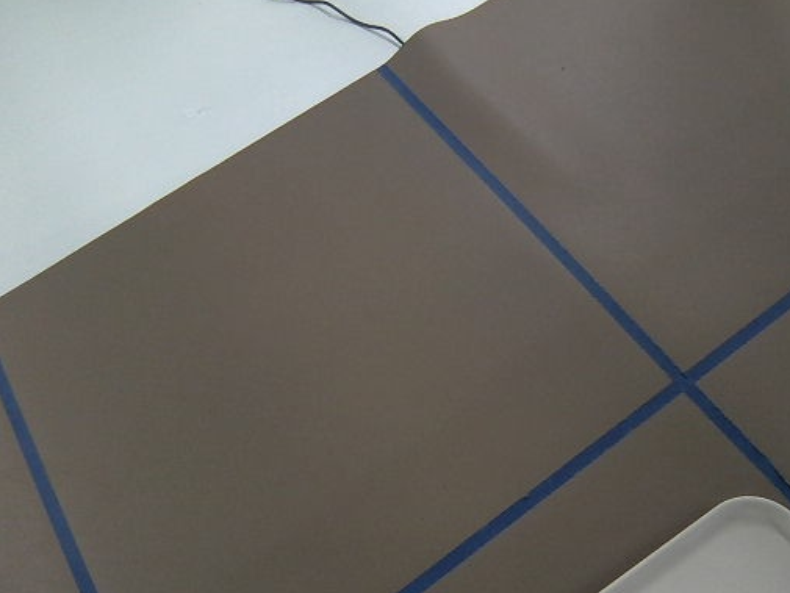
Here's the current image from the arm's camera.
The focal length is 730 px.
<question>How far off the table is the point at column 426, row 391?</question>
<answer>0.0 centimetres</answer>
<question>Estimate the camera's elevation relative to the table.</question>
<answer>46.9 centimetres</answer>
